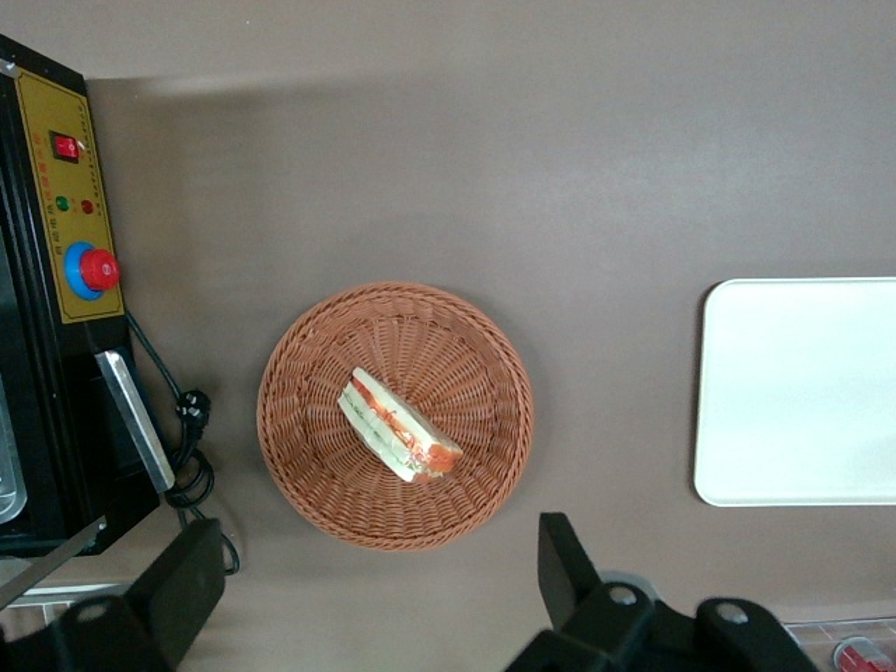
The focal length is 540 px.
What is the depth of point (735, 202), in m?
0.589
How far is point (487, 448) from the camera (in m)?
0.615
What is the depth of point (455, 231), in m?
0.598
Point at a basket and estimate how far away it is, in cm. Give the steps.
Position in the image: (301, 436)
Endpoints: (273, 478), (517, 356)
Size in the image = √((517 - 273)² + (478 - 356)²) = 273 px
True size ≈ 29.1 cm
Distance from the camera = focal length · true size / size in the image = 540 · 29.1 / 273 = 57.6 cm
